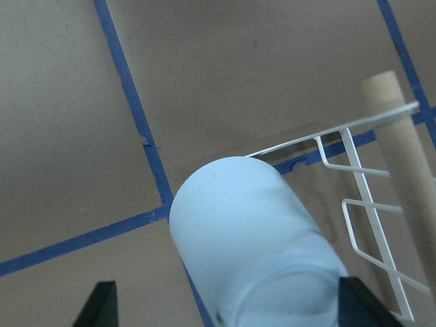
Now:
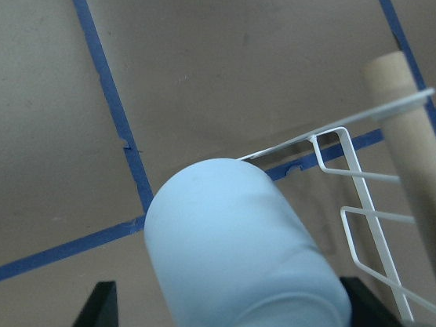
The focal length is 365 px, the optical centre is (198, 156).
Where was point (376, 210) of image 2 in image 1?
[374, 202]
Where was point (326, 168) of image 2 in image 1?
[329, 163]
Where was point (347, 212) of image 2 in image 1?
[348, 204]
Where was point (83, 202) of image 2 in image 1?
[107, 194]
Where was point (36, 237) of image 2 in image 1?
[65, 226]
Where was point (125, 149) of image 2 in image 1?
[144, 146]
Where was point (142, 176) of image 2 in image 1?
[160, 170]
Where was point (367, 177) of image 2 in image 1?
[366, 172]
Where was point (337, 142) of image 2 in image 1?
[339, 139]
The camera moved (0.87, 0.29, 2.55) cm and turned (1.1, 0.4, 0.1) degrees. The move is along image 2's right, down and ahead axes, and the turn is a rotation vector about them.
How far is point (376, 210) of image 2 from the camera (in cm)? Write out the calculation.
Same point in image 1: (374, 202)
Lens distortion: small
Corrected for the turn = (374, 202) rotated by (-1.1, -0.4, -0.1) degrees = (371, 209)
Disparity in x = 371 - 376 = -5 px, too small to triangulate
Depth by eye: about 28.3 cm
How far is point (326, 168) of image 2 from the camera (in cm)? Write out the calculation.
Same point in image 1: (329, 163)
Lens distortion: small
Corrected for the turn = (329, 163) rotated by (-1.1, -0.4, -0.1) degrees = (326, 170)
Disparity in y = 170 - 168 = 2 px, too small to triangulate
Depth by eye: about 28.1 cm
